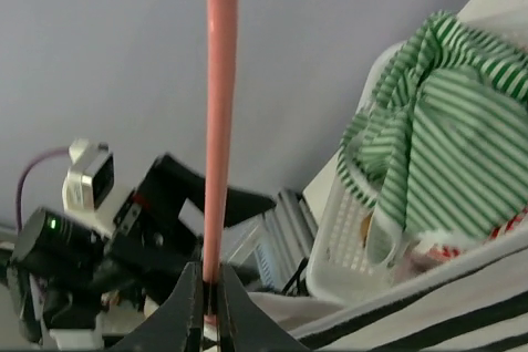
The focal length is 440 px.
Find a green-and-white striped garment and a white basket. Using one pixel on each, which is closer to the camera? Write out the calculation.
Green-and-white striped garment: pixel (442, 153), depth ~ 39.8 cm
White basket: pixel (341, 278), depth ~ 57.6 cm
Comparison: 39.8 < 57.6
Answer: green-and-white striped garment
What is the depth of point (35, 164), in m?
0.73
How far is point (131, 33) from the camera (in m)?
0.61
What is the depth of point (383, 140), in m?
0.45
